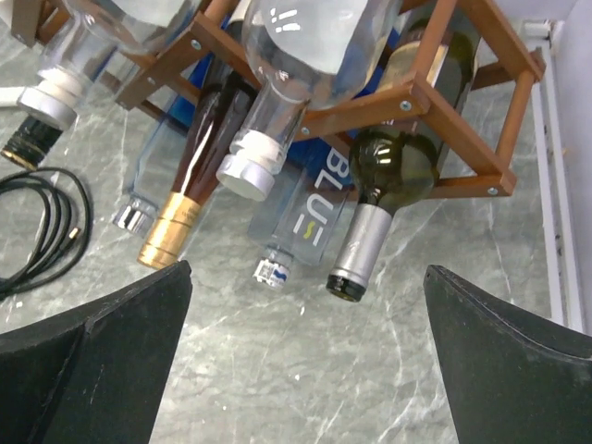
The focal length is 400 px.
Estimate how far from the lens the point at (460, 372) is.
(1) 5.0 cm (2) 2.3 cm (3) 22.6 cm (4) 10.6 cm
4

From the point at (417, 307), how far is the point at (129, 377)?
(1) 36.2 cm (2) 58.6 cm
1

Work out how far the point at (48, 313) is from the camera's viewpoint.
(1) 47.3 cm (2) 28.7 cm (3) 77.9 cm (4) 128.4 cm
1

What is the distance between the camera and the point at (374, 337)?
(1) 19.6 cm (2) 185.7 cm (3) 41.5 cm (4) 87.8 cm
3

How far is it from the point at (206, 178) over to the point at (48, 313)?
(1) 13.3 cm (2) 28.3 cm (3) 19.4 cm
2

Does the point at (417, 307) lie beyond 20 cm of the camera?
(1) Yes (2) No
1

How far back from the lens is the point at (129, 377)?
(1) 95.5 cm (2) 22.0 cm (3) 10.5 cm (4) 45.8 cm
3

